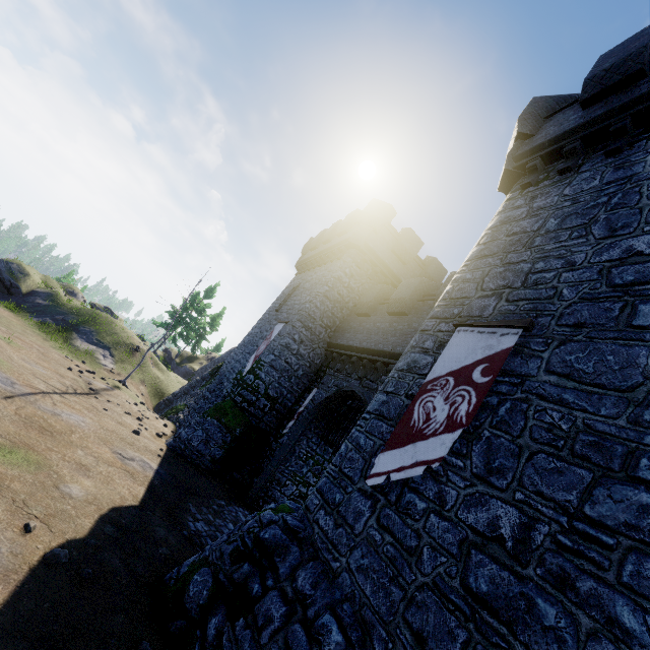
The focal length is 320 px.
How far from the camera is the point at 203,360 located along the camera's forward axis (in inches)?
1914

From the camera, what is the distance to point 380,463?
624 cm

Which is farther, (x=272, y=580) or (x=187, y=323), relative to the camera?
(x=187, y=323)

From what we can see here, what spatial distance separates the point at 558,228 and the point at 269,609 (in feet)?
30.2

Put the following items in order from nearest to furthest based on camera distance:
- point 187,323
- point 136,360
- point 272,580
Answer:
point 272,580 < point 136,360 < point 187,323

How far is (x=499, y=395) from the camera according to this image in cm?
542

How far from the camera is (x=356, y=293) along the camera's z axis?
19.4 meters

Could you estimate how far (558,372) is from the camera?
4938 millimetres

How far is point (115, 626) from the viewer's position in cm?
536

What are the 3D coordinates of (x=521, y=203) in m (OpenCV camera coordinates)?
(5.37, -3.32, 8.88)

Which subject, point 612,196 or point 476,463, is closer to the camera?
point 476,463

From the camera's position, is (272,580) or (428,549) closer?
(428,549)

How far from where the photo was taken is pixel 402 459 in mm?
5906

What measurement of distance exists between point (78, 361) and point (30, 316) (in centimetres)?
698

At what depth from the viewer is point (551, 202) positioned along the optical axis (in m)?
7.90

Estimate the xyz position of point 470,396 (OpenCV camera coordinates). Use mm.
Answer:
(2568, 1262, 5727)

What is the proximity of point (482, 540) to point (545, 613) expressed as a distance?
35.5 inches

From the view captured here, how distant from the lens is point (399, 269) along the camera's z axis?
2003cm

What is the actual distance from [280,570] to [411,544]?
256 centimetres

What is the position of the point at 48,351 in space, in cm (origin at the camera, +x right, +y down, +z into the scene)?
(-1512, 147, 1775)

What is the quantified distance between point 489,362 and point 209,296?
40.1 metres

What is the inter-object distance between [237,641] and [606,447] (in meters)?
6.08

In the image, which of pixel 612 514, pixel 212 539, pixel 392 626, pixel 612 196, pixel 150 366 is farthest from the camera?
pixel 150 366
